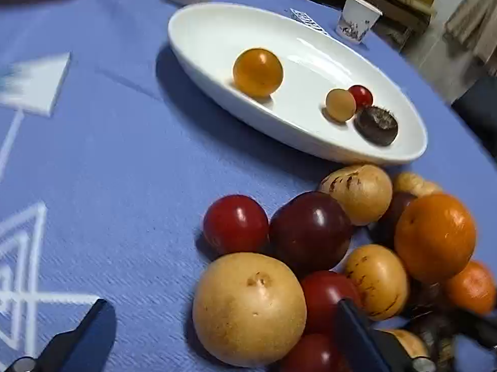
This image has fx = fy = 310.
- What's the pale yellow round fruit at (247, 302)'s width, in mm? Tell me briefly.
- Close to 42 mm.
- Which sits in front relative to the camera, the paper cup at (360, 14) or the pale yellow round fruit at (247, 302)? Tell me briefly.
- The pale yellow round fruit is closer.
